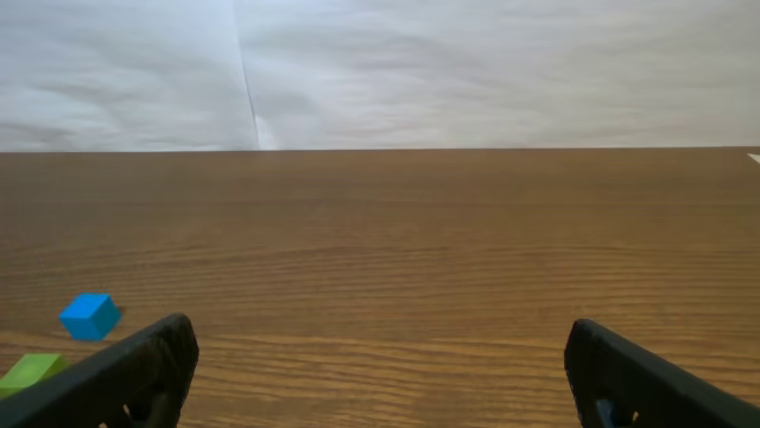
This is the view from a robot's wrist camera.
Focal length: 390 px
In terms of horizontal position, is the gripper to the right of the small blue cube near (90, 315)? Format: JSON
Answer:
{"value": true}
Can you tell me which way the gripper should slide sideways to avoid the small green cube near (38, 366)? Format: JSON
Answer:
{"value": "right"}
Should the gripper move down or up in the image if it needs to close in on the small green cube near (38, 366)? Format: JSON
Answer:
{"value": "down"}
